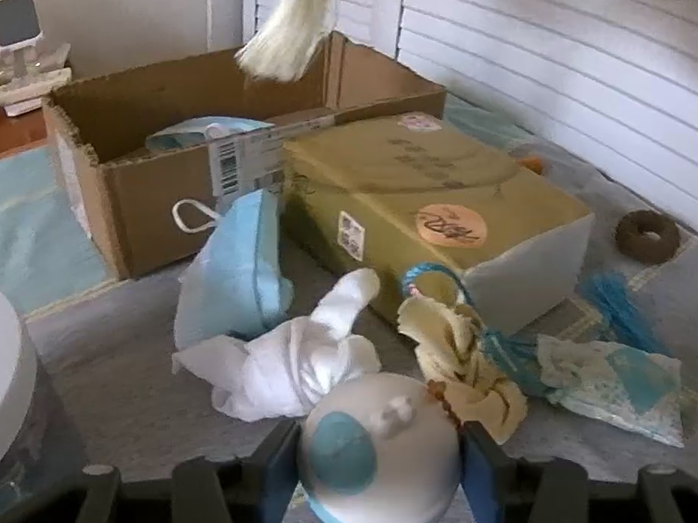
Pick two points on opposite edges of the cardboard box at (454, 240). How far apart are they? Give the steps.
Physical span: about 16.1 cm
Opposite edges: (285, 152), (565, 298)
Apparent span = sqrt((565 - 285)^2 + (298 - 152)^2) = 316 px
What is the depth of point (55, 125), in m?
0.27
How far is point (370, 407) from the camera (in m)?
0.13
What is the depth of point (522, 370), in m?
0.22
